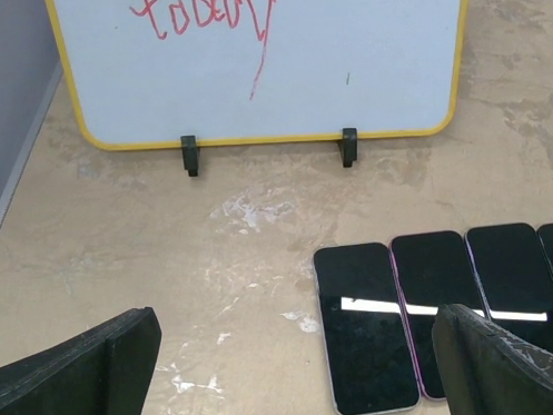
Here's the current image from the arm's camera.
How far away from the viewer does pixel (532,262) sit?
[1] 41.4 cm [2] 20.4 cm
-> 1
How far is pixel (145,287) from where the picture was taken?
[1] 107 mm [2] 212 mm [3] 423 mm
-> 3
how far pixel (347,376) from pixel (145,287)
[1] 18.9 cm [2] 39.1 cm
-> 1
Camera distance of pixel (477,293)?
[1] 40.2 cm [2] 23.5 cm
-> 1
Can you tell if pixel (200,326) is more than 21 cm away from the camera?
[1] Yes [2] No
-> 1
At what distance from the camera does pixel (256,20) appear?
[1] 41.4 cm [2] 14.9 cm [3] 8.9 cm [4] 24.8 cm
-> 1
